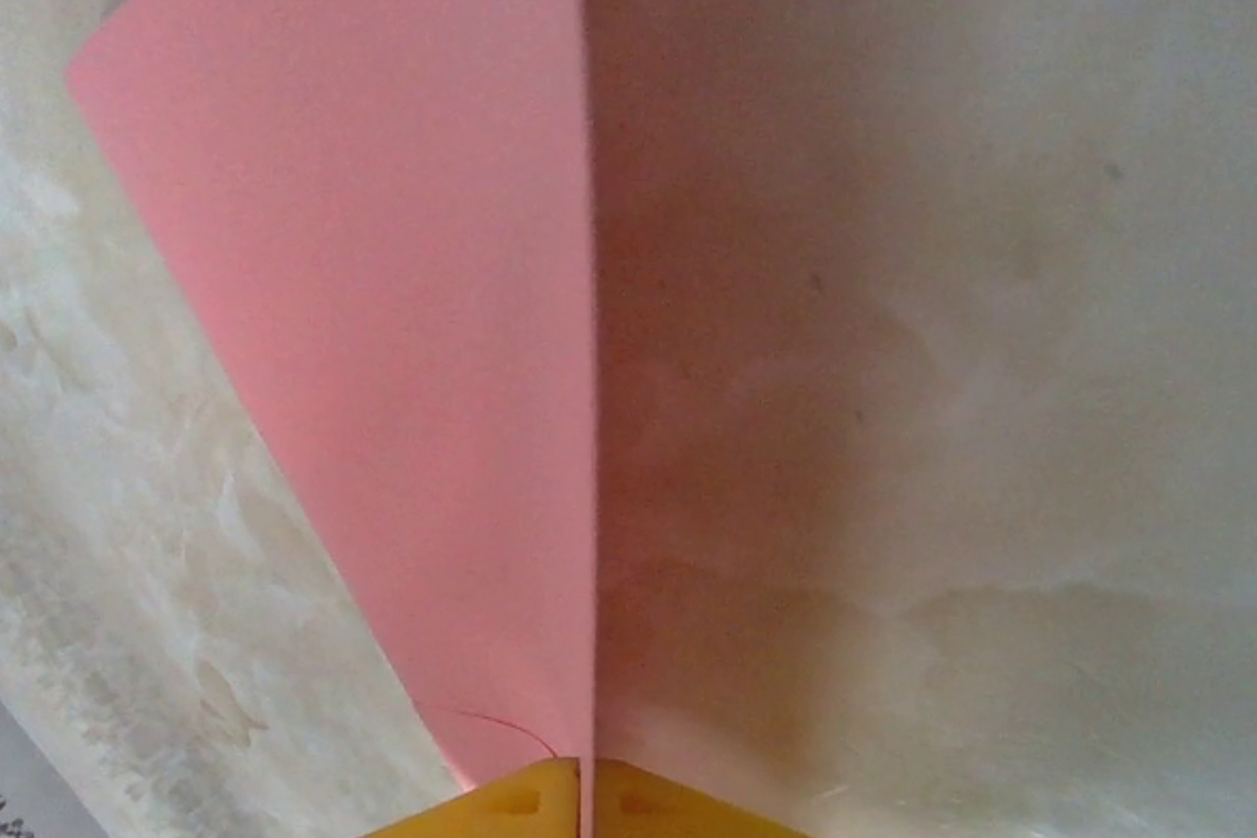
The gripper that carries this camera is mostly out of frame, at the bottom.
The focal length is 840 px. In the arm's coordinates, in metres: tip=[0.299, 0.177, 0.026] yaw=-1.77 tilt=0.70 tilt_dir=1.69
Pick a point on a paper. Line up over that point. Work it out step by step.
Paper: pixel (409, 349)
Spot straight below the gripper: (666, 704)
Offset right in the picture ≈ -0.038 m
Offset up in the picture ≈ 0.037 m
Picture right, in the arm's axes = (cos(yaw), sin(yaw)) = (cos(-1.77), sin(-1.77)) = (-0.198, -0.980)
Picture up, in the arm's axes = (-sin(yaw), cos(yaw)) = (0.980, -0.198)
Move = offset right × picture right + offset up × picture up = -0.038 × (-0.198, -0.980) + 0.037 × (0.980, -0.198) = (0.044, 0.030) m
Target = tip + move = (0.299, 0.177) + (0.044, 0.030) = (0.343, 0.207) m
Length of the move = √(0.044² + 0.030²) = 0.053 m
Lined up before moving (within 0.02 m)? 0.053 ≥ 0.02, so no
